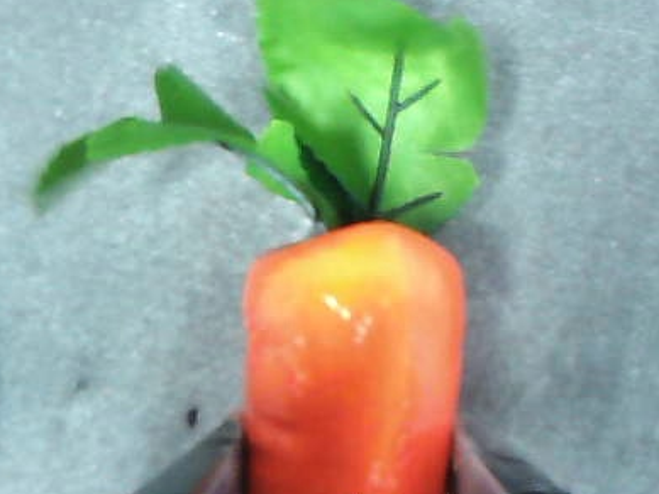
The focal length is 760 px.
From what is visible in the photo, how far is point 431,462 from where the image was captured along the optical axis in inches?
4.46

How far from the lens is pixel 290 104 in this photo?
14.1 cm

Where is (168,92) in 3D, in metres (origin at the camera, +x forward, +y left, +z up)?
(0.147, 0.030, 0.029)

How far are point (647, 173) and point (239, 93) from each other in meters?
0.09

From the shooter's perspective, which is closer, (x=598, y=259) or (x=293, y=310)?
(x=293, y=310)

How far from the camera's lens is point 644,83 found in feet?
0.52

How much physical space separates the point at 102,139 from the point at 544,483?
3.55 inches

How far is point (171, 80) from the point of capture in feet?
0.50

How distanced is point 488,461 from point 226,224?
7.7 centimetres

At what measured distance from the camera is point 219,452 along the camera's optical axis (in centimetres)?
11.4

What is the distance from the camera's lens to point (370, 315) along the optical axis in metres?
0.11

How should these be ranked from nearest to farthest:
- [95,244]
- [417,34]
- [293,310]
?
[293,310] < [417,34] < [95,244]

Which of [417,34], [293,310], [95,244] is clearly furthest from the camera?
[95,244]

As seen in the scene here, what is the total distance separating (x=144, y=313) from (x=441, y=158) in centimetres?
6.9

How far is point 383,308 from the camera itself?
0.11 meters

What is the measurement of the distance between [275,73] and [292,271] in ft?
0.14

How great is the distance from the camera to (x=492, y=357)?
14.8 cm

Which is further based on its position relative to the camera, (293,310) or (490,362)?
(490,362)

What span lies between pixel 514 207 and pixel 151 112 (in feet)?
0.26

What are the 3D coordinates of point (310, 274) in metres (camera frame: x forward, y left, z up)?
(0.116, 0.003, -0.004)

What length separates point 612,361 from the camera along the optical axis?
14.6 centimetres

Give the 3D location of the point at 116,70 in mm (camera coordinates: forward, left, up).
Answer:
(172, 47, 39)

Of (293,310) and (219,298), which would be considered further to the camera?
(219,298)
